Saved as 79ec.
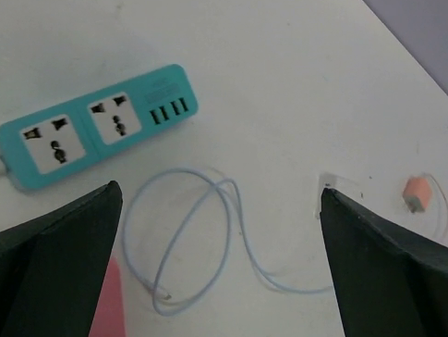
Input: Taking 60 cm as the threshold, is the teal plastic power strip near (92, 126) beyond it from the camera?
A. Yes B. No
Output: B.
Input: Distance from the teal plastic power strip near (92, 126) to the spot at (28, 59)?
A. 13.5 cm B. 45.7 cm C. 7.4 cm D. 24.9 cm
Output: C.
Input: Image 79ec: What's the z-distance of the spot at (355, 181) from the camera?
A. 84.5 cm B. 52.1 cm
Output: B.
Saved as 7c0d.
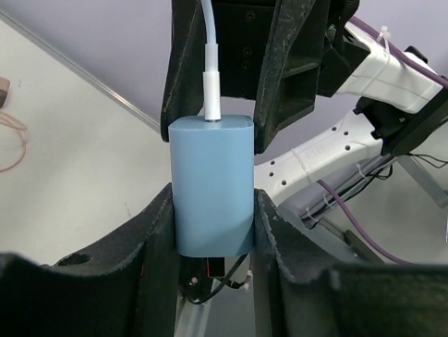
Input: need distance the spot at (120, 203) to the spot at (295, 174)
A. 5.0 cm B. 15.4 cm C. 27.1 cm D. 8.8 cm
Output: C.
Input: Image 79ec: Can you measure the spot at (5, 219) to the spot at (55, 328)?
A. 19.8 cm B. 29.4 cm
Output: A.
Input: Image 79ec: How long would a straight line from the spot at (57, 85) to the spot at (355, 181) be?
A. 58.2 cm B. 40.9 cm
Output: B.
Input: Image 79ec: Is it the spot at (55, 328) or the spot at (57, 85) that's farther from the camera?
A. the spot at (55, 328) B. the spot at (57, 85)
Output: B.
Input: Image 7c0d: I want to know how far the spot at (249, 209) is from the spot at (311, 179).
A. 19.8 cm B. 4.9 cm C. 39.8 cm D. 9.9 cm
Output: C.
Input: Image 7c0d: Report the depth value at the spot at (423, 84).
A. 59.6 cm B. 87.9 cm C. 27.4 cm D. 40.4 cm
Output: D.
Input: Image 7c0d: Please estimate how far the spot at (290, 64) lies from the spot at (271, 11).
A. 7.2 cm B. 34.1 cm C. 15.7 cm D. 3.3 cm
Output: D.
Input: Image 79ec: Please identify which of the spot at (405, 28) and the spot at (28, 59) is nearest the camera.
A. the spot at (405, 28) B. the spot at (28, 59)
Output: B.
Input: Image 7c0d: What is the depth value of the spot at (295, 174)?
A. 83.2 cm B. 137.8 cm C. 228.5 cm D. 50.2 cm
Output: D.
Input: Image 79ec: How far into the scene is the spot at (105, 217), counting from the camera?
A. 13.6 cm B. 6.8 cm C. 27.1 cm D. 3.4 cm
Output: A.
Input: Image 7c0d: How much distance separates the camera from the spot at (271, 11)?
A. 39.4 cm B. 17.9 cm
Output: B.
